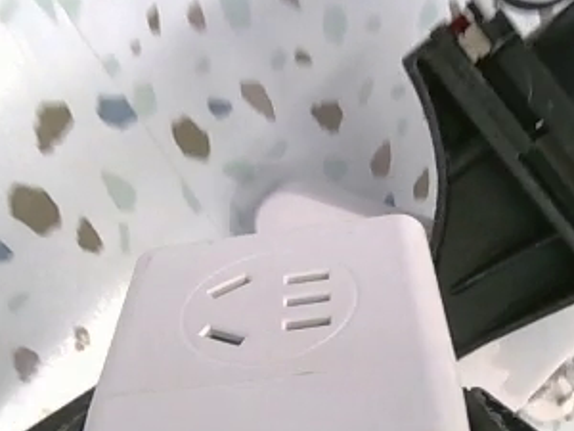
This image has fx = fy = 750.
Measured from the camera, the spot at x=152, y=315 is 13.1 cm away.
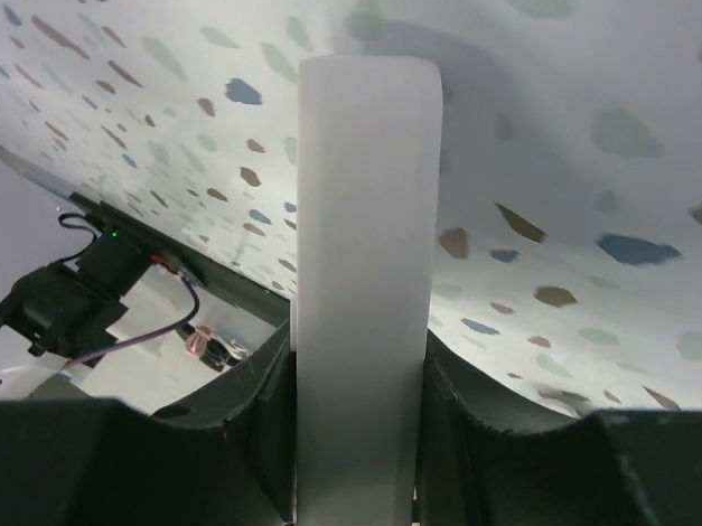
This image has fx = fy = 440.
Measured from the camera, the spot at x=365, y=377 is 9.2 cm away.
